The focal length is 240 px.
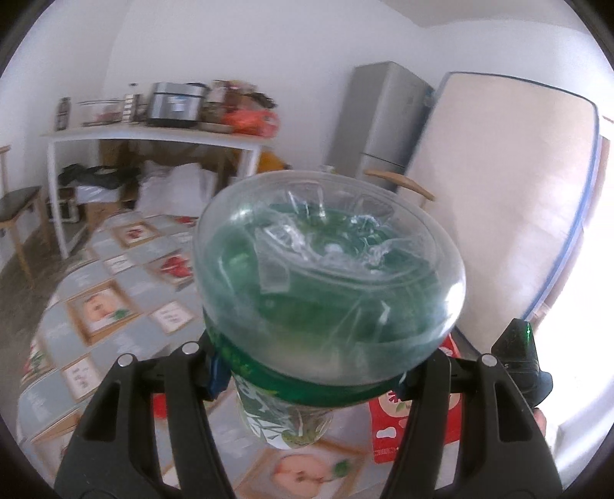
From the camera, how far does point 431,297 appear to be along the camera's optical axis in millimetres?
73

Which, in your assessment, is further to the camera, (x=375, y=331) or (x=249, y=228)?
(x=249, y=228)

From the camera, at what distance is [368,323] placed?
0.07 m

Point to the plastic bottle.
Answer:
(329, 283)

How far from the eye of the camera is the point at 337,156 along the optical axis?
86.51 inches

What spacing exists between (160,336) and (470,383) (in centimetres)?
39.8

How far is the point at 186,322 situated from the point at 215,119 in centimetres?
96.4

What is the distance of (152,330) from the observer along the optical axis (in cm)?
30.8

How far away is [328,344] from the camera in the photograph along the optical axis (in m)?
0.06

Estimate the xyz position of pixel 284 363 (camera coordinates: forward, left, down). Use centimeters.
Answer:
(6.1, 0.7, 3.4)

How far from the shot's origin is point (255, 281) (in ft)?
0.23

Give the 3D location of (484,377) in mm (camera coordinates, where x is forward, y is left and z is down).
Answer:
(55, -62, 46)

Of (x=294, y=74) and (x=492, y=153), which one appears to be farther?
(x=294, y=74)

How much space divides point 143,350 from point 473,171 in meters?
1.85

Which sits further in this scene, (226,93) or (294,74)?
(294,74)

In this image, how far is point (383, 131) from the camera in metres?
1.76

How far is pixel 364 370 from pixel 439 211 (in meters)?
1.79

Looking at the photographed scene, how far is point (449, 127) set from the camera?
1.46 metres
